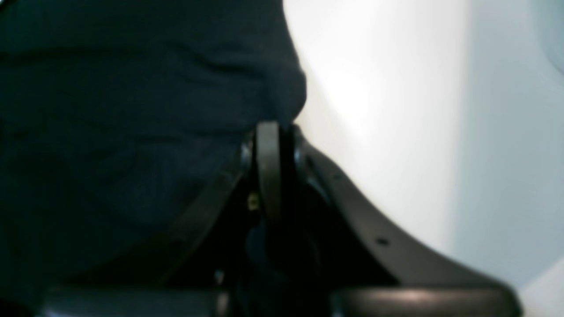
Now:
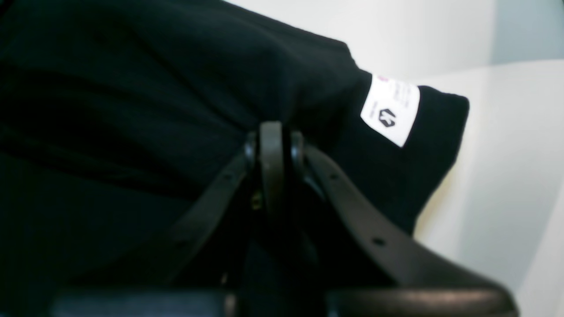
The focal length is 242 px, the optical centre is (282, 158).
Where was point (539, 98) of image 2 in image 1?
out of view
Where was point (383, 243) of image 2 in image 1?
on the gripper
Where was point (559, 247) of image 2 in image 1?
out of view
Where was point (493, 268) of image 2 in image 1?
out of view
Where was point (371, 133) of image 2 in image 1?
out of view
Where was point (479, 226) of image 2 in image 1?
out of view
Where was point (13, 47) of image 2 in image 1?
out of view
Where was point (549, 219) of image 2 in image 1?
out of view
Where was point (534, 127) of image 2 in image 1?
out of view
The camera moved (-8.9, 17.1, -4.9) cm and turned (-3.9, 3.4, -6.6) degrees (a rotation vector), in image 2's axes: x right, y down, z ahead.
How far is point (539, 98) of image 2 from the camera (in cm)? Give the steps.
Match in image 1: out of view, so can't triangulate
Depth ≈ 19.7 cm
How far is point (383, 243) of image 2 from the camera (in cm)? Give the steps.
Match in image 1: it moves with the camera, so can't triangulate
Depth ≈ 5.6 cm
